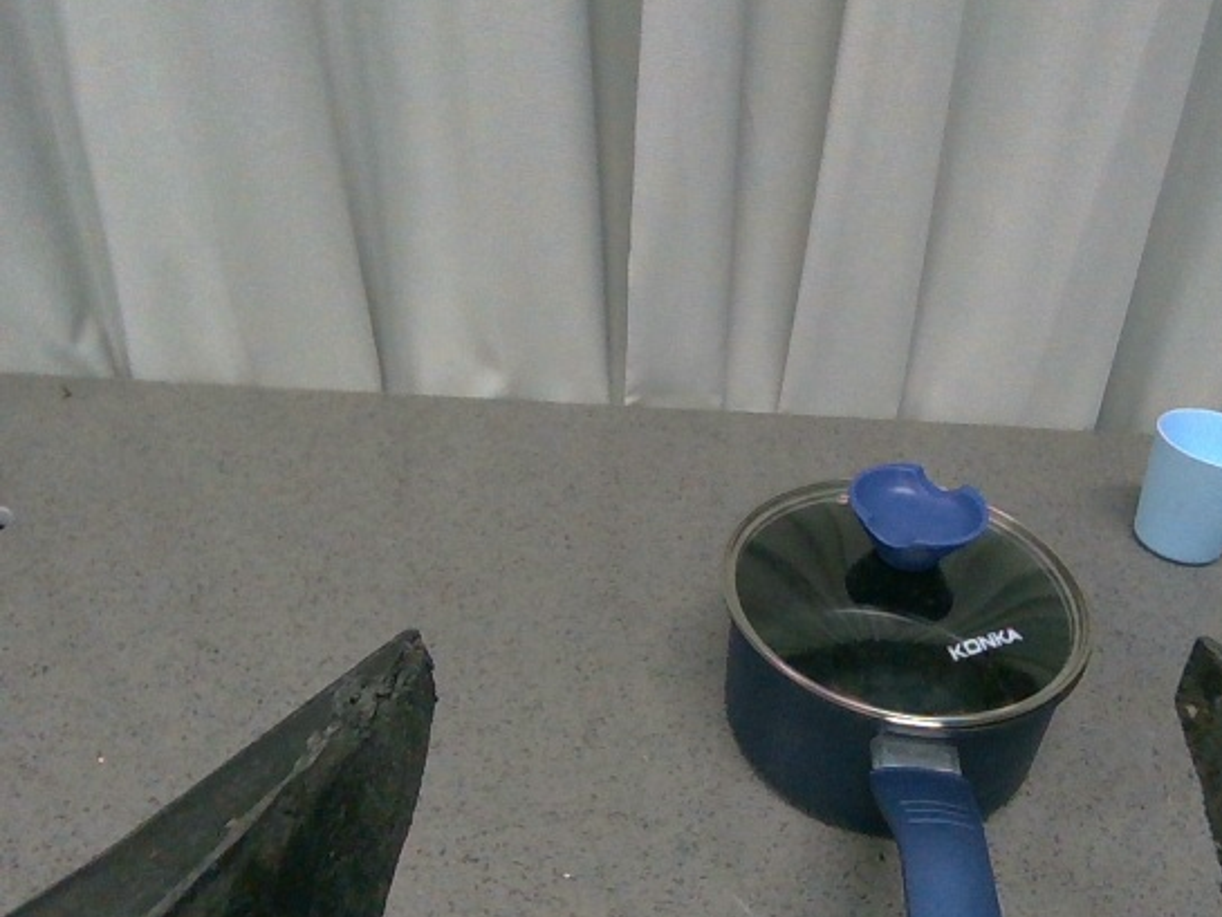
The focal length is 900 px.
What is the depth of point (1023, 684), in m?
0.377
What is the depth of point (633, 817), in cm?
40.7
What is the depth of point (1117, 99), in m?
0.598
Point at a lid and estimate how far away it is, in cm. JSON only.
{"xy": [974, 642], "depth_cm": 40.2}
